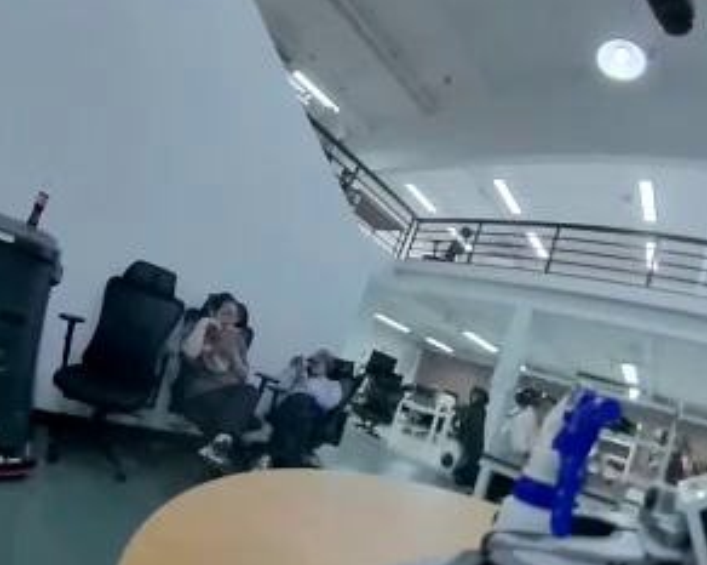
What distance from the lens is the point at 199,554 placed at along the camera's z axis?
340 millimetres

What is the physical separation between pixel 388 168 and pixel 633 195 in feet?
13.119

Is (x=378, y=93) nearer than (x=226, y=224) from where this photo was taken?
No

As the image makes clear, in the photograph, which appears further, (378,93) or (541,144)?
(378,93)

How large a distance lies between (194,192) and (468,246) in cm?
389.5

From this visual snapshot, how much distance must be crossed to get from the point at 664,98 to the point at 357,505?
531.3 centimetres

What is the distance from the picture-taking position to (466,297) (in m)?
4.271

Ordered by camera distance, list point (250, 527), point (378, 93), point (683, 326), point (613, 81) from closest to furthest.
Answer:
point (250, 527) < point (683, 326) < point (613, 81) < point (378, 93)

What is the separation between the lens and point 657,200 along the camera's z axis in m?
4.391

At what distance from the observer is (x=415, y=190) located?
7654 millimetres

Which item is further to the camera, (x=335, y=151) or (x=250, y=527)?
(x=335, y=151)

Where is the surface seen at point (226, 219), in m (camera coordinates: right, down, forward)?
(-0.809, -0.409, 2.439)

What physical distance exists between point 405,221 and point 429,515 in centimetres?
519.1

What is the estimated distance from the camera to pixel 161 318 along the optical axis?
2.099 meters

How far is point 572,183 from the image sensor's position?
5239mm

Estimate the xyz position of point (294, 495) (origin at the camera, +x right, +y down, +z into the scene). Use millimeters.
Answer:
(-116, 347, 557)

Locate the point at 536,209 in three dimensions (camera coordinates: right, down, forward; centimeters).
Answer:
(329.1, -148.9, 632.0)

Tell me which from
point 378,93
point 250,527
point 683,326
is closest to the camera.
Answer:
point 250,527

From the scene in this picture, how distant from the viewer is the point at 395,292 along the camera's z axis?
204.03 inches

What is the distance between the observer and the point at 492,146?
496.2 centimetres

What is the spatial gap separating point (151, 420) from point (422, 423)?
15.563 ft

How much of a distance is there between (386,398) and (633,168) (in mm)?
5157

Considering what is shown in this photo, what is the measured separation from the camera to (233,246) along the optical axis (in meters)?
2.494
